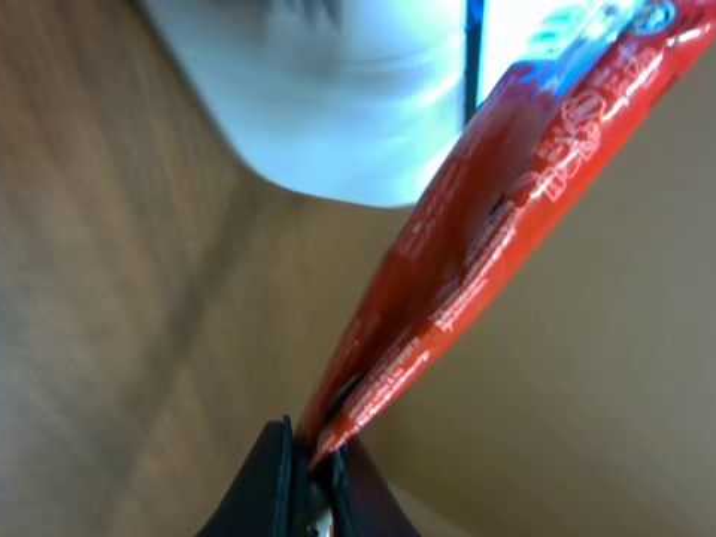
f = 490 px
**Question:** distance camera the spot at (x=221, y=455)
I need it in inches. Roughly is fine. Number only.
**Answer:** 9

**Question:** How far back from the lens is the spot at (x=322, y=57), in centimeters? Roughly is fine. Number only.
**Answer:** 9

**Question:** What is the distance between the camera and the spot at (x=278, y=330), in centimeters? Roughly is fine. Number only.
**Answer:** 22

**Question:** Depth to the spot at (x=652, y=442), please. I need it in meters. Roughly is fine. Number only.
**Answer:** 0.40

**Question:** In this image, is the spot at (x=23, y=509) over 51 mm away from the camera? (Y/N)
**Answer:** Y

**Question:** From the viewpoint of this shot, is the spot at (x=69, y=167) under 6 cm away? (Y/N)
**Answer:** N

